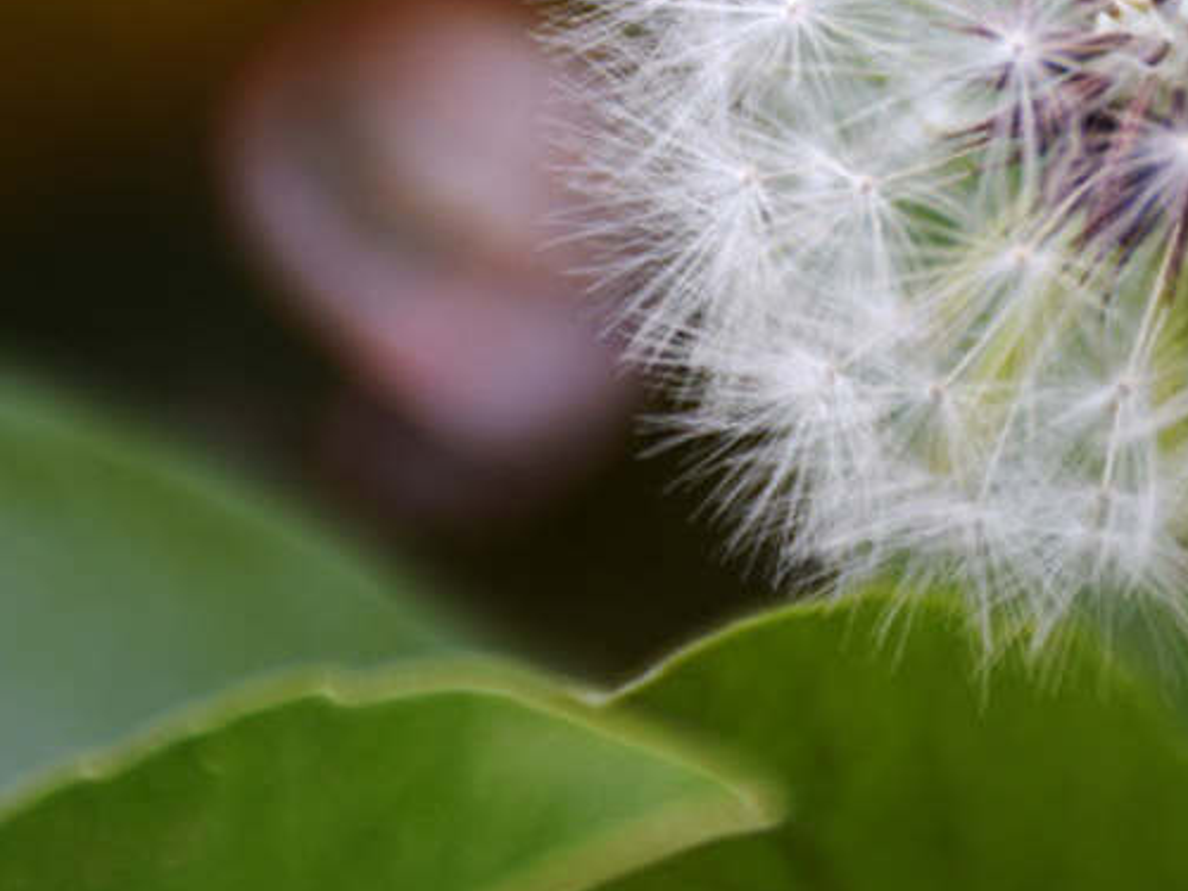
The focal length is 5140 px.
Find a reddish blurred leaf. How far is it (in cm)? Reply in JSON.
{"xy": [435, 231], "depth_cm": 28.0}
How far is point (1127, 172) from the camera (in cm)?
16.8
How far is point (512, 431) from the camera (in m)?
0.270
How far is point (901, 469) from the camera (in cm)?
17.4
